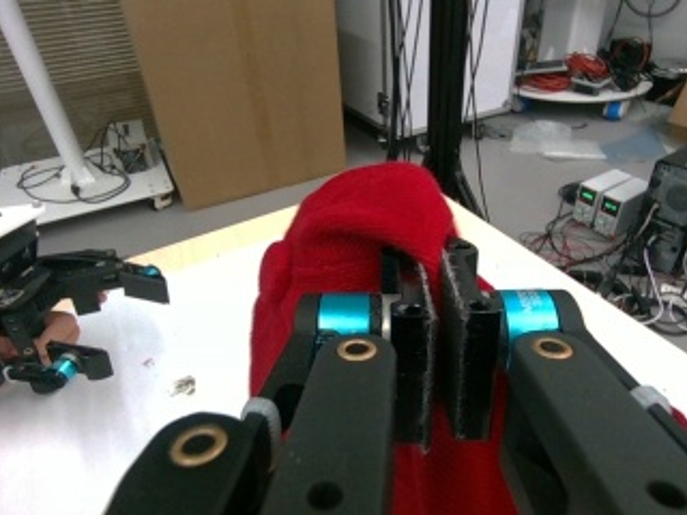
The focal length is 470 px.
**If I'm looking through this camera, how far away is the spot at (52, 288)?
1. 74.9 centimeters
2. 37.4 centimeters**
2

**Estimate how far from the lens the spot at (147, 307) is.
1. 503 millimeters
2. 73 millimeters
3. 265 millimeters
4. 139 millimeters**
1

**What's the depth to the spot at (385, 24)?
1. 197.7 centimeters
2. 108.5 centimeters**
1

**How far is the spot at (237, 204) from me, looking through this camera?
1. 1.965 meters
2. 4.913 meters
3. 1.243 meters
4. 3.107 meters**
1

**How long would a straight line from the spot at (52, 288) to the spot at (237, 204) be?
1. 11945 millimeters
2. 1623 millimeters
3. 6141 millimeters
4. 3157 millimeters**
2

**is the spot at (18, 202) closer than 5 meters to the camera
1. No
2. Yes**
2

